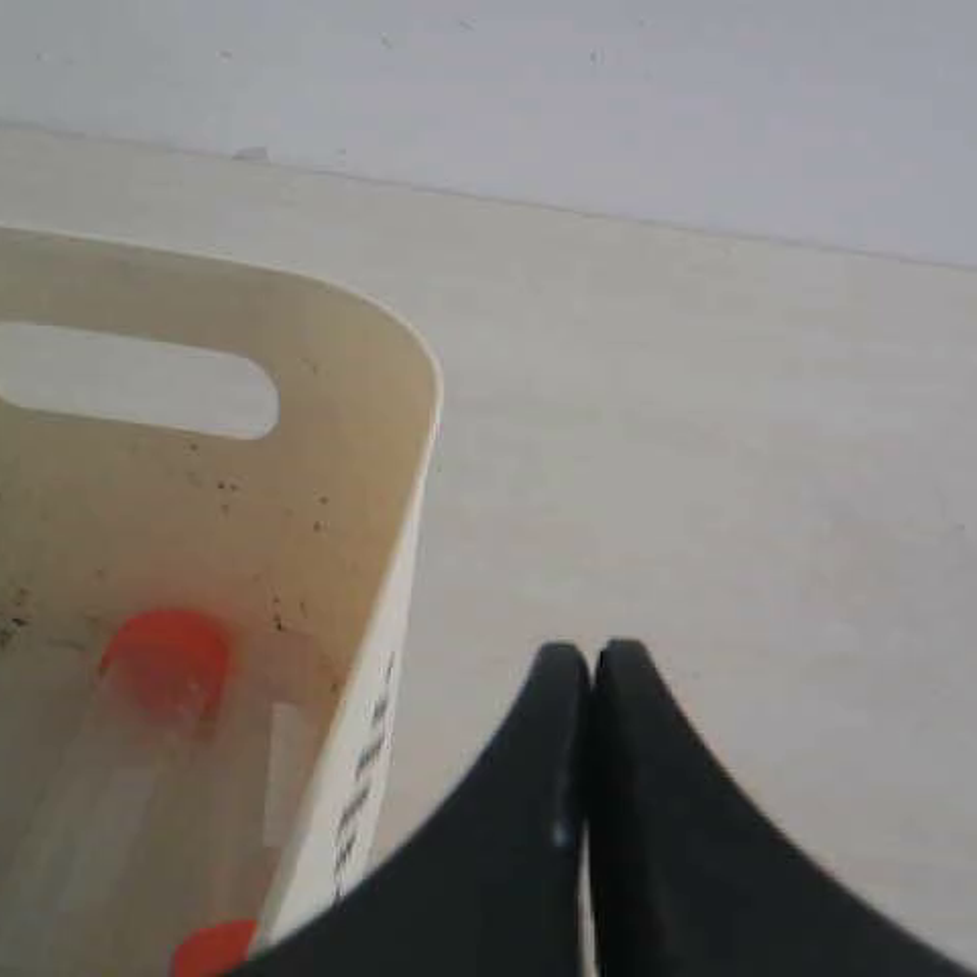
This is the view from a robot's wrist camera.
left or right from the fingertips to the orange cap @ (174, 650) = Left
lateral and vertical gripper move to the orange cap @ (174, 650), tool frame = Left 0.126 m; down 0.090 m
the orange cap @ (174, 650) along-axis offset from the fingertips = 0.162 m
